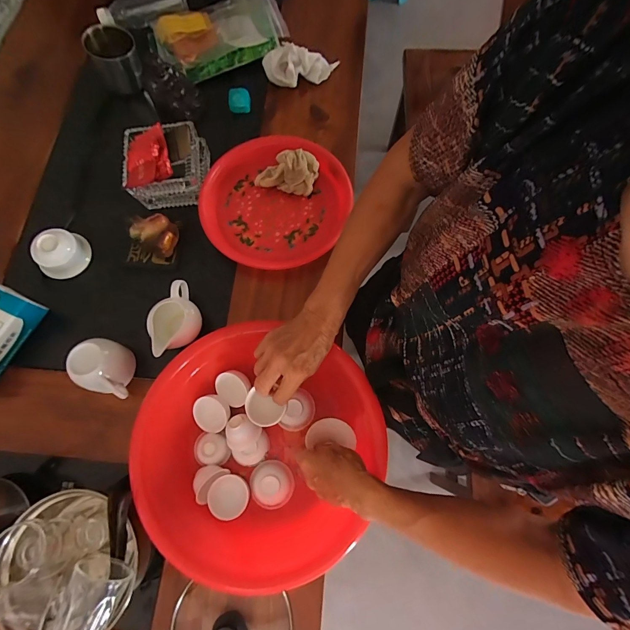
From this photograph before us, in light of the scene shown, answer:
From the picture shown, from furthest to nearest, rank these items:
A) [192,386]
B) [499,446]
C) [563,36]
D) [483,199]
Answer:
1. [192,386]
2. [499,446]
3. [483,199]
4. [563,36]

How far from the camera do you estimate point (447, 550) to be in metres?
0.30

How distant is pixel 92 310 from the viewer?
57.6 centimetres

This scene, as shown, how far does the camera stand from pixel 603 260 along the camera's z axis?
165 millimetres

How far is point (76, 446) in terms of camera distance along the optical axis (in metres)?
0.50

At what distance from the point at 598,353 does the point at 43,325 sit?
2.327 feet

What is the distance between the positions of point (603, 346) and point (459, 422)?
5.20 inches

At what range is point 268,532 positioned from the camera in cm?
43.3

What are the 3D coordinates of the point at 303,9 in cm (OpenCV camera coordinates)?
(-2.6, -67.0, 77.1)

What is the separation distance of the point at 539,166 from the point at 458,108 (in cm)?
10.3

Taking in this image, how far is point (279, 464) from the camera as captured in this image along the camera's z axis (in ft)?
1.57

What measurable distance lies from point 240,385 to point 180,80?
1.926ft

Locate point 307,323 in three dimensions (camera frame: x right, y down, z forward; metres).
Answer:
(-0.008, 0.011, 0.401)

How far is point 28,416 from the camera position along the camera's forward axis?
1.704 ft

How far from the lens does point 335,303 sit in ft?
1.30

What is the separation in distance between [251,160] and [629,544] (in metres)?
0.65

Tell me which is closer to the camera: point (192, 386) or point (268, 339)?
point (268, 339)

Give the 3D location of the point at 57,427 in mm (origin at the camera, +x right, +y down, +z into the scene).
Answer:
(-386, 170, 512)

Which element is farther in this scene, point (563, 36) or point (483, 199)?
point (483, 199)

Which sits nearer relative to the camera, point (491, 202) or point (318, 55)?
point (491, 202)

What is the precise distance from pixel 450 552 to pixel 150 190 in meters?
0.64

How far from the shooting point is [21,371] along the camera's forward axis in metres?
0.55

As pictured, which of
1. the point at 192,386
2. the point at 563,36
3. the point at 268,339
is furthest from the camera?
the point at 192,386
